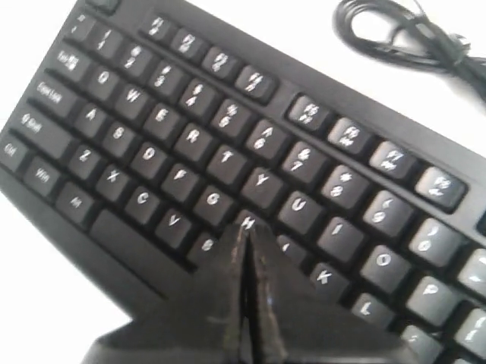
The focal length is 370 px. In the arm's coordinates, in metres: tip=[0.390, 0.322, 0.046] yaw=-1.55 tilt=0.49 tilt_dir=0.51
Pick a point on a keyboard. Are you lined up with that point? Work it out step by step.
Keyboard: pixel (161, 128)
Where the gripper would land: (267, 252)
Gap right in the picture ≈ -0.052 m
Gap up in the picture ≈ 0.055 m
Picture right, in the arm's axes = (cos(yaw), sin(yaw)) = (cos(-1.55), sin(-1.55)) = (0.021, -1.000)
Picture up, in the arm's axes = (-sin(yaw), cos(yaw)) = (1.000, 0.021)
Move = gap right × picture right + gap up × picture up = -0.052 × (0.021, -1.000) + 0.055 × (1.000, 0.021) = (0.054, 0.053) m
Goal = tip + move = (0.390, 0.322) + (0.054, 0.053) = (0.444, 0.375) m
Length of the move = √(0.054² + 0.053²) = 0.076 m
Lined up (within 0.02 m)? 0.076 ≥ 0.02, so no
